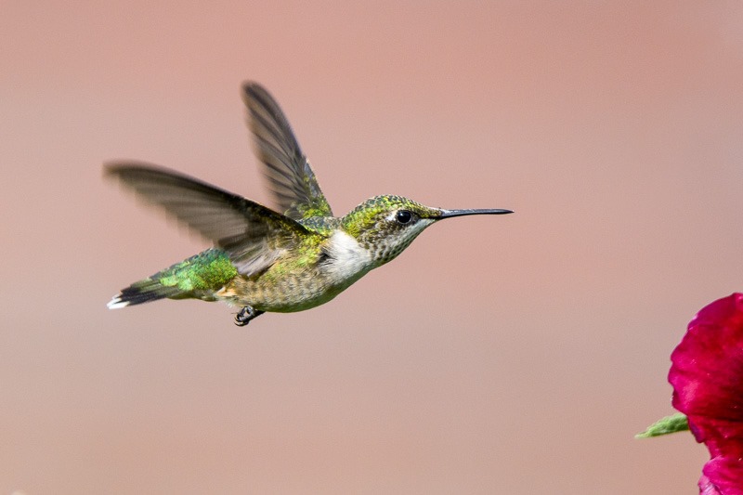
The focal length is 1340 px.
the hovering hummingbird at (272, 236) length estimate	87mm
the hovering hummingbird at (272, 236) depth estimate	291mm
